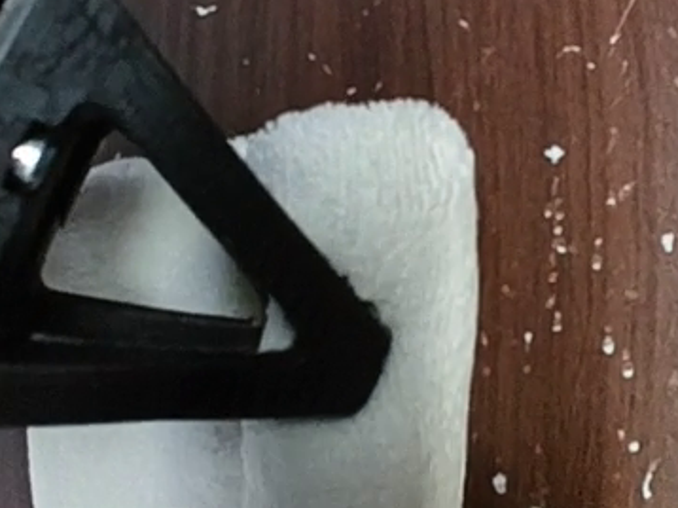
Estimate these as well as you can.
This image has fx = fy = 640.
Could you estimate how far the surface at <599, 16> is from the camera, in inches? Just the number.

4.7

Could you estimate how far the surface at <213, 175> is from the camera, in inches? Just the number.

3.2

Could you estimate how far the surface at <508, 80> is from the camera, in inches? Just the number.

5.0

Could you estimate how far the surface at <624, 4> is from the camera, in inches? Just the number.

4.6

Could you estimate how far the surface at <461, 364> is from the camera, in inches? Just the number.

5.0

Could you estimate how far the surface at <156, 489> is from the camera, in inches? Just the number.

6.0

